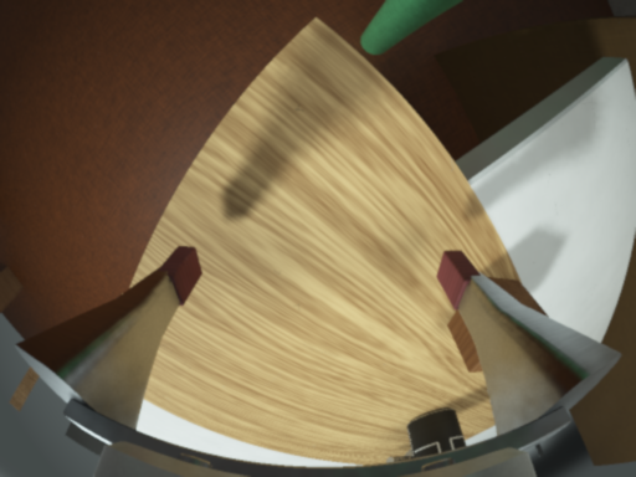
Q: Estimate how much forward motion is left before the fingertips draw level with the spot at (302,229).
A: Approx. 0.022 m.
Q: Forward distance along the gripper's axis, fingertips to the spot at (429,214)?
A: 0.023 m forward.
Q: Which is closer to the hand's fingertips, the spot at (332,154) or the can @ (435,432)?
A: It's the spot at (332,154) that's closer.
Q: Find the left/right offset of the spot at (429,214) relative to the tips of the gripper.
A: Estimate: 0.053 m to the right.
Q: How far does the spot at (302,229) sit to either side of the jaws?
A: It comes to 0.008 m to the left.
